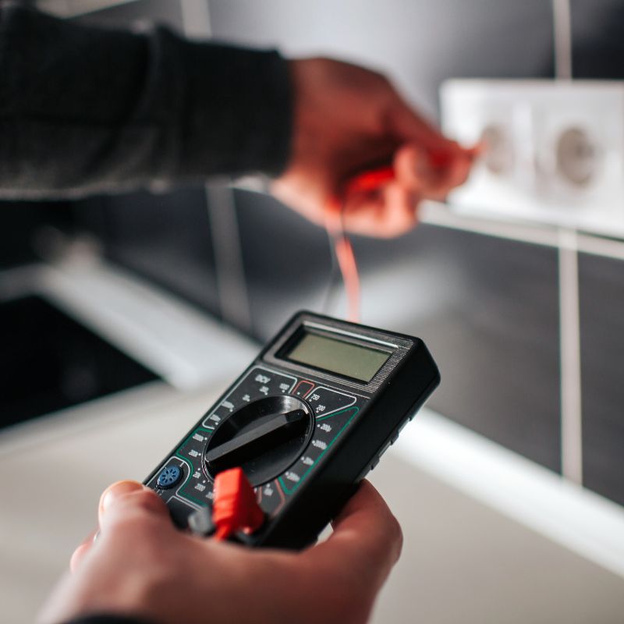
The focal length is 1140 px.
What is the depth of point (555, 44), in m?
0.54
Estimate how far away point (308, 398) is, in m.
0.42
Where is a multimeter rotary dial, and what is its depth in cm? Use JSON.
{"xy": [261, 438], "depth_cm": 41.4}
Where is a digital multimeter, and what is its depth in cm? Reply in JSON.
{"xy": [302, 424], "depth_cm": 41.4}
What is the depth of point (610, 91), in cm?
51.2
